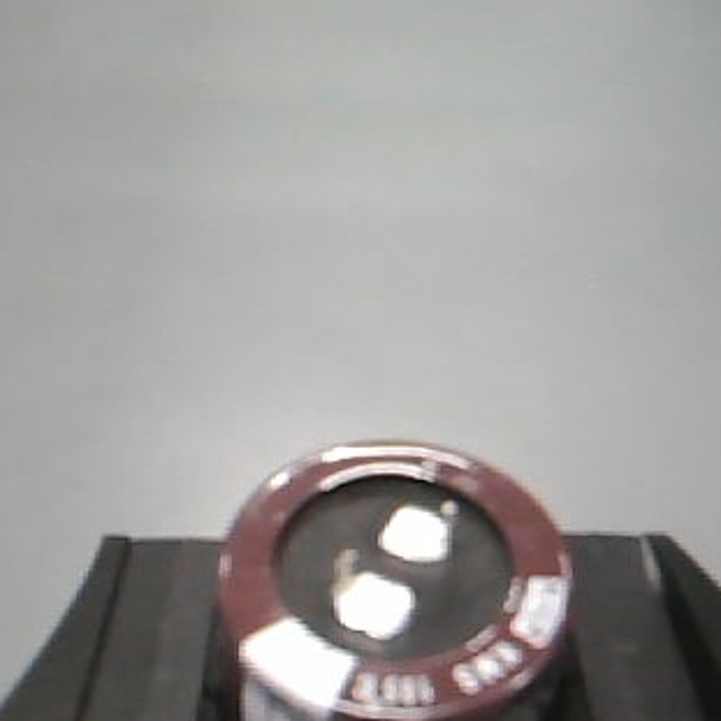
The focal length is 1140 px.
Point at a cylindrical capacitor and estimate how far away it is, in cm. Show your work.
Location: (392, 576)
Endpoints: (235, 672), (550, 672)
Size in pixels = 550 - 235 = 315 px
Actual size ≈ 2.7 cm
Distance = focal length × actual size / size in pixels = 1140 × 2.7 / 315 = 9.8 cm
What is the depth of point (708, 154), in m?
2.015
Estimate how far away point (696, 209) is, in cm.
190.4
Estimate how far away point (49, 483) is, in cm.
138.3
